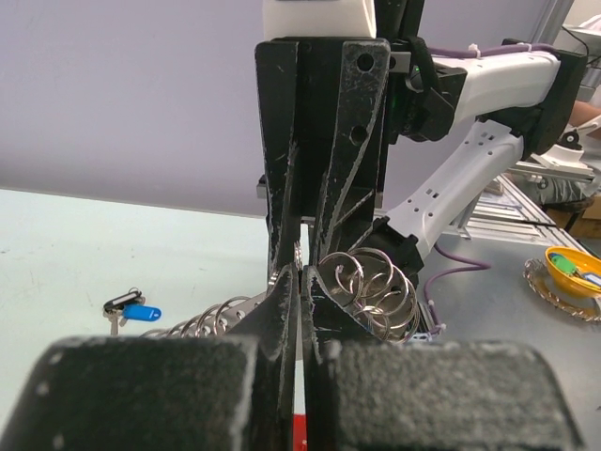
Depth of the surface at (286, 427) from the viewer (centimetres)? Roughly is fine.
7
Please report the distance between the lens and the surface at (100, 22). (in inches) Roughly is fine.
23
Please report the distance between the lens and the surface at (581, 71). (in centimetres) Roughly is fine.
41
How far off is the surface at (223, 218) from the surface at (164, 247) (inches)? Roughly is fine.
5
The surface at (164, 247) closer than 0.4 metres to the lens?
no
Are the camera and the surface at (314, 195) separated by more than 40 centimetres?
no
